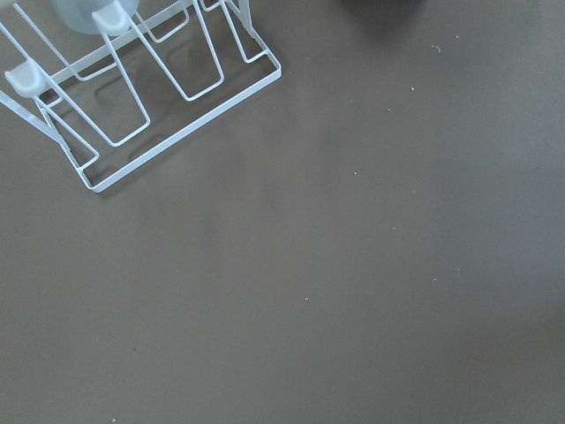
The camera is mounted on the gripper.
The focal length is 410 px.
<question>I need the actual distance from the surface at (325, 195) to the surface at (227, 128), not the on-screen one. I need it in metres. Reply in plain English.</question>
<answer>Between the surface at (325, 195) and the surface at (227, 128), the distance is 0.122m.</answer>
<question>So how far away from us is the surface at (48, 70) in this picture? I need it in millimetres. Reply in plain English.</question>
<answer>Looking through the camera, the surface at (48, 70) is about 435mm away.</answer>
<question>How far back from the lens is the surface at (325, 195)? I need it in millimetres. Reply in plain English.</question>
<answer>Looking through the camera, the surface at (325, 195) is about 406mm away.</answer>
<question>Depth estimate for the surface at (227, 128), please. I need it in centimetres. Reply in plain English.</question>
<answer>The camera sees the surface at (227, 128) at a depth of 42.2cm.</answer>
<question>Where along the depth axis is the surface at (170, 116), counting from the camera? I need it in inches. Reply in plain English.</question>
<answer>The camera sees the surface at (170, 116) at a depth of 16.7in.</answer>
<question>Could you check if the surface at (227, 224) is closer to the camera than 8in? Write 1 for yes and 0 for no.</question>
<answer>0</answer>
